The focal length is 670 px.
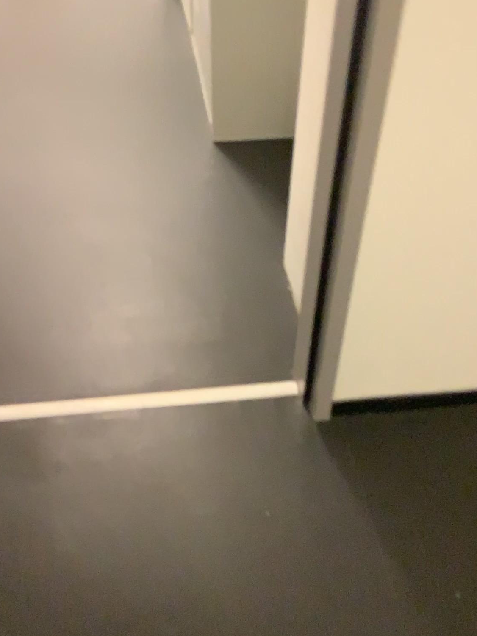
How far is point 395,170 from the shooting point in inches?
42.1

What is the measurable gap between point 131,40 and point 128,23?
24 centimetres

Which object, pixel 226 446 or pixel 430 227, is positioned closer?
pixel 430 227

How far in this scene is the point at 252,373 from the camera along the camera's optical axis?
1559 mm

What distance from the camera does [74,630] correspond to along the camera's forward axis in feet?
3.63

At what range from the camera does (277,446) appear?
4.59 feet

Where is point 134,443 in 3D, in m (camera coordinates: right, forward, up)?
(-0.22, 1.40, -0.26)

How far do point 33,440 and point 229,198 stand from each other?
1.06 metres

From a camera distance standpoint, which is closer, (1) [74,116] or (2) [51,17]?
(1) [74,116]

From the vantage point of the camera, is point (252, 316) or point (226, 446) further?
point (252, 316)

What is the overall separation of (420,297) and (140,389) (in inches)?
25.5

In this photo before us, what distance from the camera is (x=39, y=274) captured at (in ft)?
5.96

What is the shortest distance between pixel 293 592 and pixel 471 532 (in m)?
0.36

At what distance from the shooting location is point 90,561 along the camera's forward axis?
1199mm

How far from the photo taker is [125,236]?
1961mm

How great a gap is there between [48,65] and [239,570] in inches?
99.5

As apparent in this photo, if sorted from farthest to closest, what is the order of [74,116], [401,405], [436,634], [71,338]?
[74,116], [71,338], [401,405], [436,634]

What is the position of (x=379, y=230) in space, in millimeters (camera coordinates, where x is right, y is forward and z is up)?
(243, 1143, 151)

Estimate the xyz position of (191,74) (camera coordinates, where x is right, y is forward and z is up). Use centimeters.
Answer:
(-21, 293, 107)

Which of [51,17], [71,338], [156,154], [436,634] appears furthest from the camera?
[51,17]

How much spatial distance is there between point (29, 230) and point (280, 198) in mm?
789

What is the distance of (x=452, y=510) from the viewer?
1.29 metres

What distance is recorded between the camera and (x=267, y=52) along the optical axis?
88.2 inches
